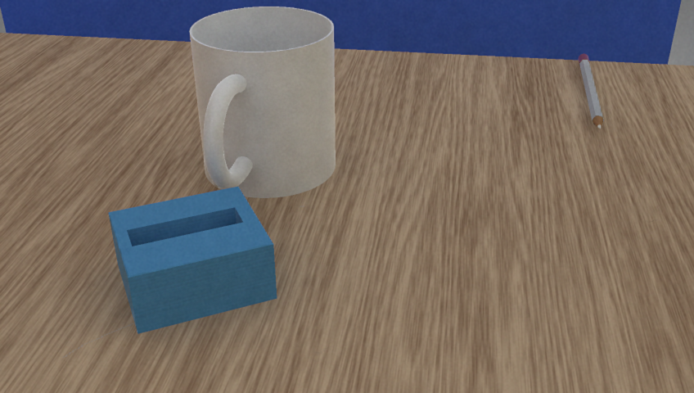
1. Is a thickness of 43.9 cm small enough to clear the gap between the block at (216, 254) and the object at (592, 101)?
no
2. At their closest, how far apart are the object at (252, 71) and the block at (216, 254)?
0.8 cm
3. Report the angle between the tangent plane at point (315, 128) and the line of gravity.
0 degrees
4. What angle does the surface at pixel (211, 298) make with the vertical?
0 degrees
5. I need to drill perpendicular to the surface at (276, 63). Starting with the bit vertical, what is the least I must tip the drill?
90 degrees
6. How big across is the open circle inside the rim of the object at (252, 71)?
7.8 cm
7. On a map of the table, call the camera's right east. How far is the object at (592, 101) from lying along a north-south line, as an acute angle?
10 degrees
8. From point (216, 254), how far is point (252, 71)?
11.2 cm
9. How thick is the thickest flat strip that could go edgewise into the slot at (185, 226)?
1.5 cm
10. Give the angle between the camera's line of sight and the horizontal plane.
30 degrees
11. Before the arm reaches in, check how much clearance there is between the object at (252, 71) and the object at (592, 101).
17.8 cm
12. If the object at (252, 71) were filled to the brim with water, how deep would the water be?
8.4 cm
